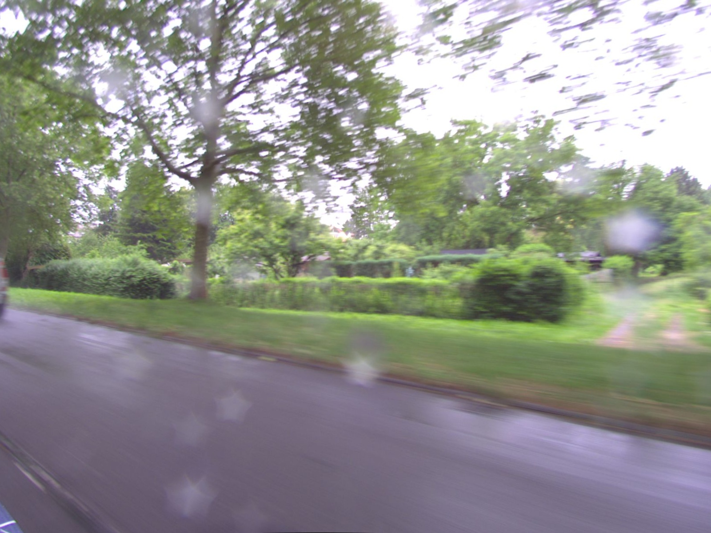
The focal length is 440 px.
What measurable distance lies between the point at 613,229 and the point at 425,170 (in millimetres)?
39442

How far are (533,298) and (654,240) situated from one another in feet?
104

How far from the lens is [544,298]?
1834 centimetres

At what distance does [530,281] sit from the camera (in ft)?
60.3

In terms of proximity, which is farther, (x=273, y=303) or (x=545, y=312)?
(x=273, y=303)

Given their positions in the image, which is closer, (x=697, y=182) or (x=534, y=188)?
(x=534, y=188)

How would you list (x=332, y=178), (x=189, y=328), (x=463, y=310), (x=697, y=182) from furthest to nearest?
(x=697, y=182)
(x=463, y=310)
(x=332, y=178)
(x=189, y=328)

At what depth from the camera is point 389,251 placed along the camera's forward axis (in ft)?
123

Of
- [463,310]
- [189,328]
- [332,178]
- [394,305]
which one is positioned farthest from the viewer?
[394,305]

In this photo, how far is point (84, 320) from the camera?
11845 millimetres

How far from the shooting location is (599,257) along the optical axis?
135 ft

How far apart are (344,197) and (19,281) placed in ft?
34.9

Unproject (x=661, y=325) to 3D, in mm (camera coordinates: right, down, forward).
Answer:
(10899, 2051, 16802)

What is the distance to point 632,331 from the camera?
16.3 meters

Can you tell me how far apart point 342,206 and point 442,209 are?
190 inches

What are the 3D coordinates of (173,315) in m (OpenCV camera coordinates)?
(-4.60, 1.21, 10.88)

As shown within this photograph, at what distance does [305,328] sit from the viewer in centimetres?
838

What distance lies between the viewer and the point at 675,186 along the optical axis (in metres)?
41.1

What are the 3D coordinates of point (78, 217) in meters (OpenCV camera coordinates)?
(-24.40, -4.15, 37.30)

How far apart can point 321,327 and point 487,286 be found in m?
12.3

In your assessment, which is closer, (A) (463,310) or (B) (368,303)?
(A) (463,310)

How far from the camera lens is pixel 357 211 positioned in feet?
53.1

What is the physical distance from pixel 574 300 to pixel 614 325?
5.37 ft
